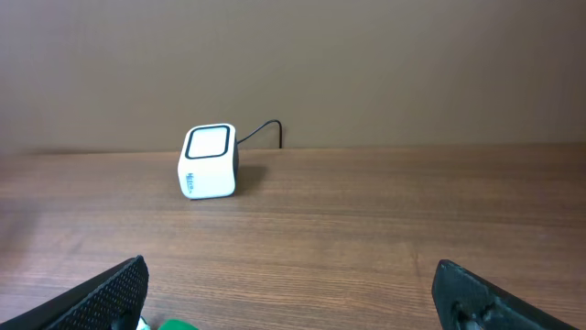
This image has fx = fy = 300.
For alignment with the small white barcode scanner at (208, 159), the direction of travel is left.
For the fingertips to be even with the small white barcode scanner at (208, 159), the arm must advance 35.9 centimetres.
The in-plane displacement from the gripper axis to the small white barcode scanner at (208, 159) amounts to 13.3 centimetres left and 11.9 centimetres down.
